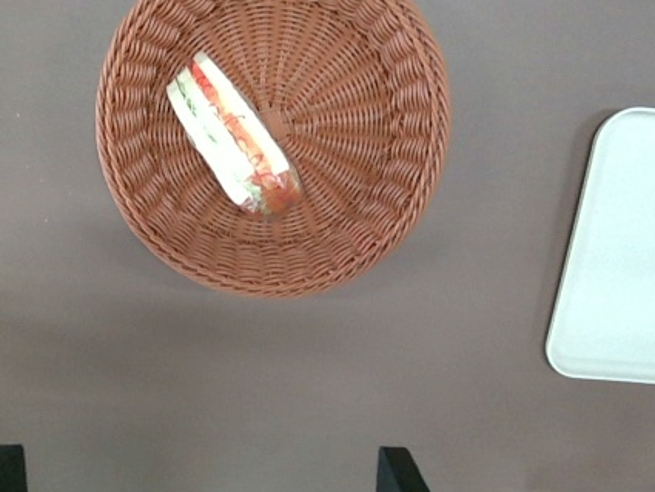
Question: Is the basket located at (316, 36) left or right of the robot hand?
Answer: Hmm, right.

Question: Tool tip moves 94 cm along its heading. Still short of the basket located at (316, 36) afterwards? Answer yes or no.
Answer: no

